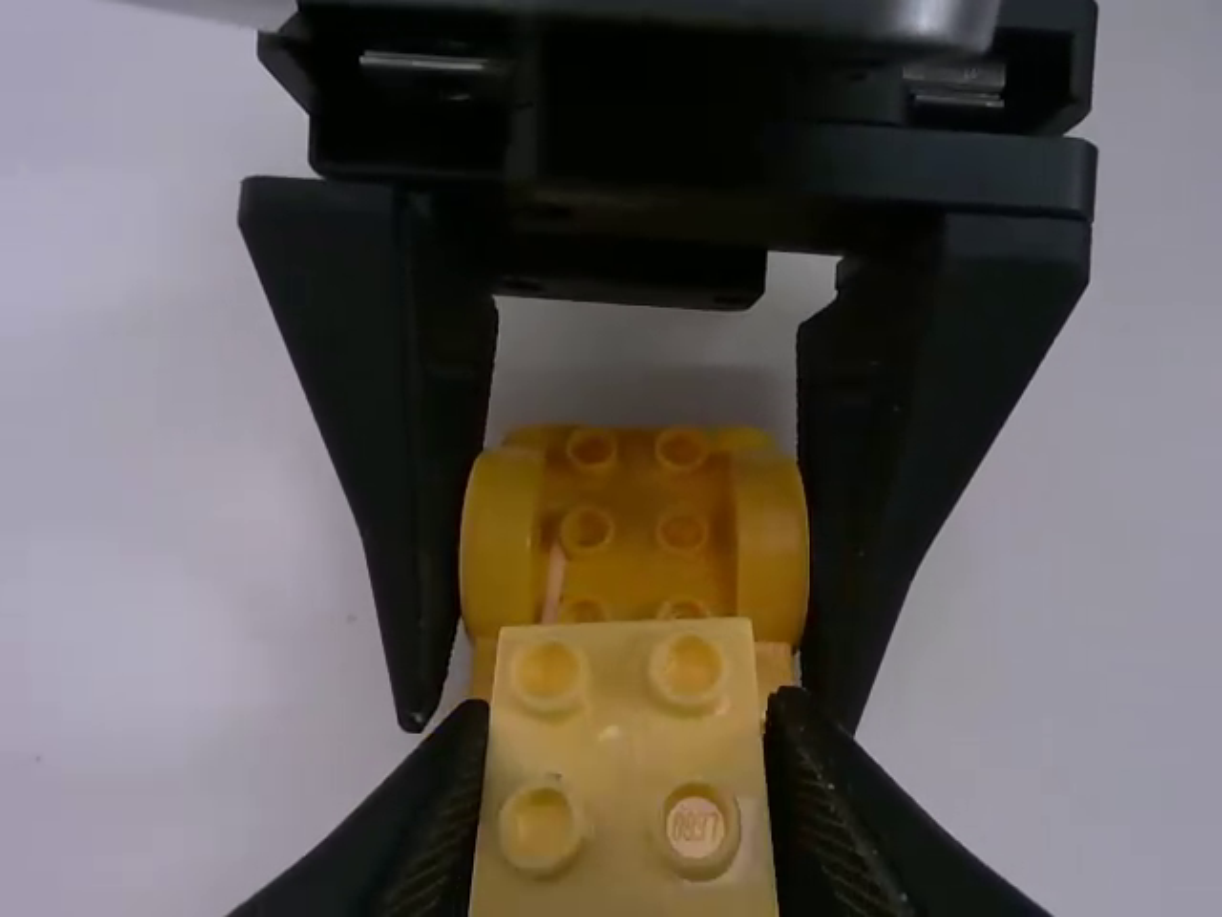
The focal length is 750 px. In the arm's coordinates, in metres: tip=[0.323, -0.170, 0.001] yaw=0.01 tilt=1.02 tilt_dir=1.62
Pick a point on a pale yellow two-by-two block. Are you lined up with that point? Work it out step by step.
Pale yellow two-by-two block: pixel (621, 774)
Going straight down, the gripper lands at: (631, 736)
Error right in the picture ≈ -0.001 m
Error up in the picture ≈ -0.005 m
Picture right, in the arm's axes = (cos(yaw), sin(yaw)) = (cos(0.01), sin(0.01)) = (1.000, 0.010)
Picture up, in the arm's axes = (-sin(yaw), cos(yaw)) = (-0.010, 1.000)
Move = error right × picture right + error up × picture up = -0.001 × (1.000, 0.010) + (-0.005) × (-0.010, 1.000) = (-0.001, -0.005) m
Target = tip + move = (0.323, -0.170) + (-0.001, -0.005) = (0.322, -0.175) m
Distance to move = √((-0.001)² + (-0.005)²) = 0.005 m
Lined up (within 0.02 m)? 0.005 < 0.02, so yes
